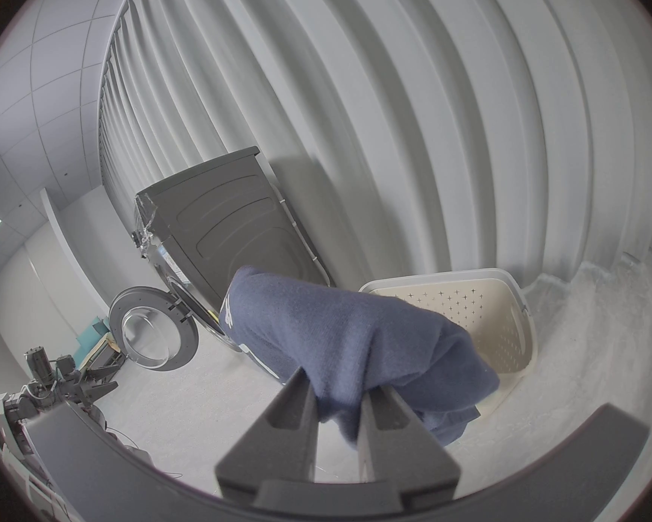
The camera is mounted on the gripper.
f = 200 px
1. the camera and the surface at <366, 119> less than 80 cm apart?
yes
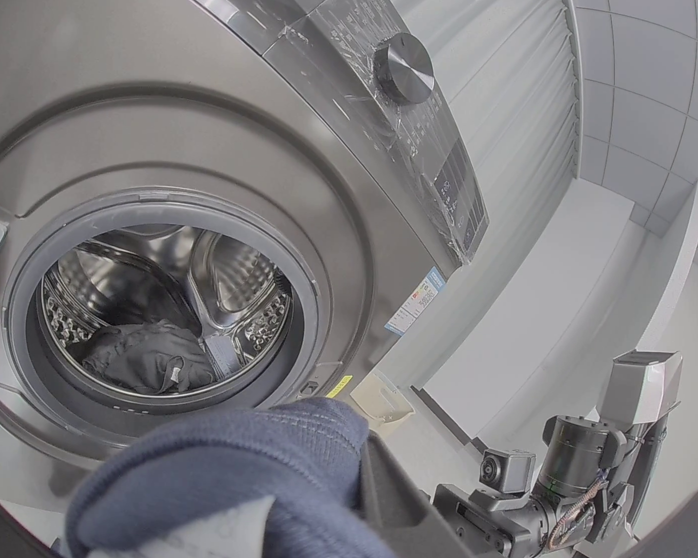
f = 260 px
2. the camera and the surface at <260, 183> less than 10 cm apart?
no
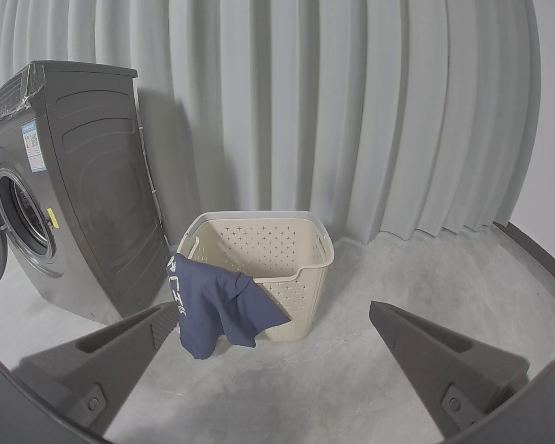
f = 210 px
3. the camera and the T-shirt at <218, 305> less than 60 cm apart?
yes
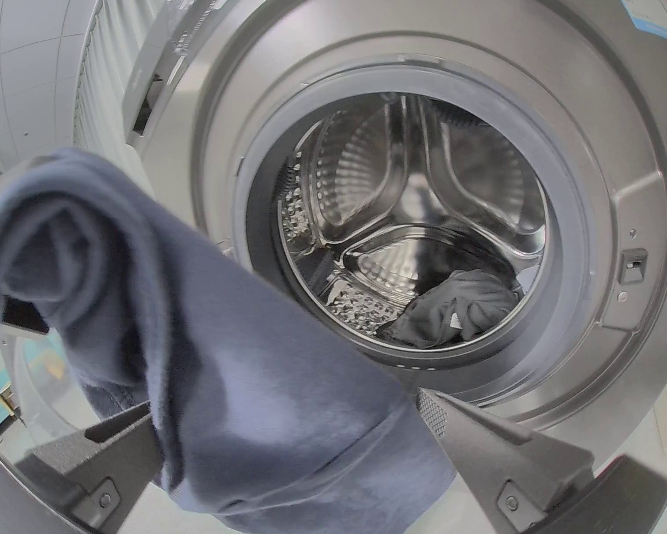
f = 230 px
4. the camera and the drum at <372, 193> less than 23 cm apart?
no
